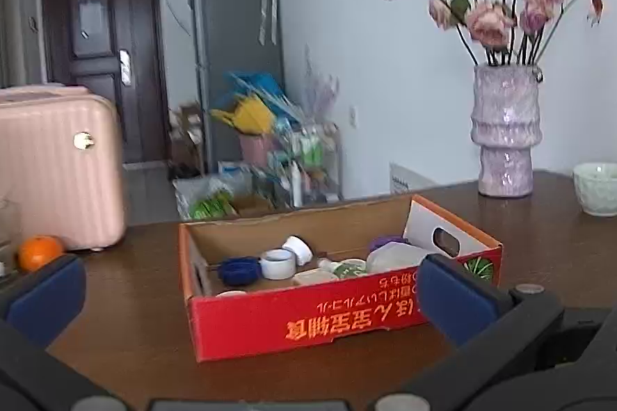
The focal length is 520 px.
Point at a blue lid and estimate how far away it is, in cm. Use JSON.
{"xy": [239, 270], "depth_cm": 63.2}
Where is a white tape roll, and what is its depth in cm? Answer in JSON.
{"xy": [279, 263], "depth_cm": 62.9}
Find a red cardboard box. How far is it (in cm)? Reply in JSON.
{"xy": [326, 324], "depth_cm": 46.7}
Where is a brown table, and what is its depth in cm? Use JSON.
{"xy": [131, 293], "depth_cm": 61.4}
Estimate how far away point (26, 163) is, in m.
0.71
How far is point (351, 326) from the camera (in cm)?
47.2
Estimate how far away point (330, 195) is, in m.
2.48
